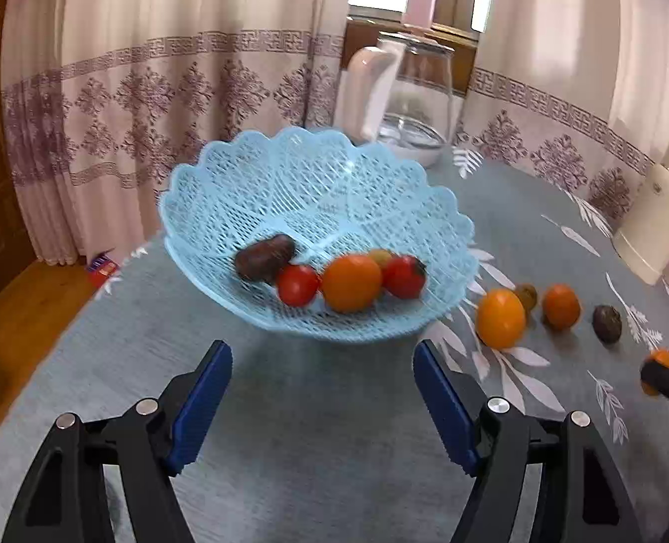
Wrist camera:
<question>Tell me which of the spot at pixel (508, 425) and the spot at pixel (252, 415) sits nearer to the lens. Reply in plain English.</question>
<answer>That would be the spot at pixel (508, 425).</answer>
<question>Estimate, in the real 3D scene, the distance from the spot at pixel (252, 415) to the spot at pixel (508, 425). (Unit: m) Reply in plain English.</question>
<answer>roughly 0.117 m</answer>
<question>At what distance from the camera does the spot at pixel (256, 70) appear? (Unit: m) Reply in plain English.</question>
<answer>Around 0.519 m.</answer>
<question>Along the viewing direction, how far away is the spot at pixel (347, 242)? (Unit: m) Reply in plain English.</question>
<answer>Maybe 0.249 m.</answer>
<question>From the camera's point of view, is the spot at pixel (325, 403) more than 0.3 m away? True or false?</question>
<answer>False</answer>
